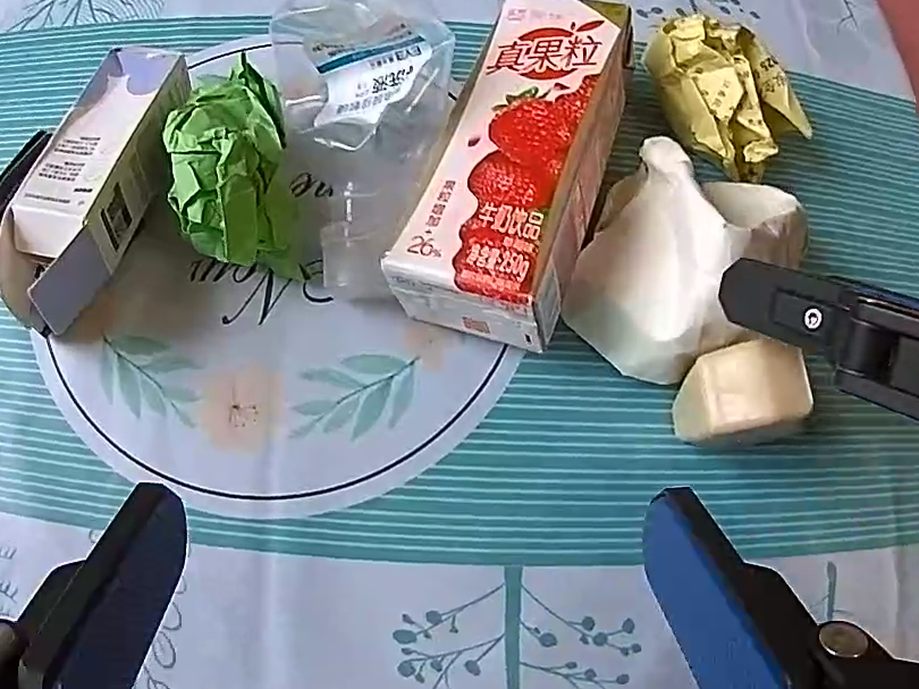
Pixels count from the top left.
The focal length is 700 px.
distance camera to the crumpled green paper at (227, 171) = 21.2 centimetres.
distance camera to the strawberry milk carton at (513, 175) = 22.5 centimetres.
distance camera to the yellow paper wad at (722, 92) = 25.5 centimetres.
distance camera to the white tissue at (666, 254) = 22.6 centimetres.
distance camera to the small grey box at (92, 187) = 22.1 centimetres.
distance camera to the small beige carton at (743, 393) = 19.4 centimetres.
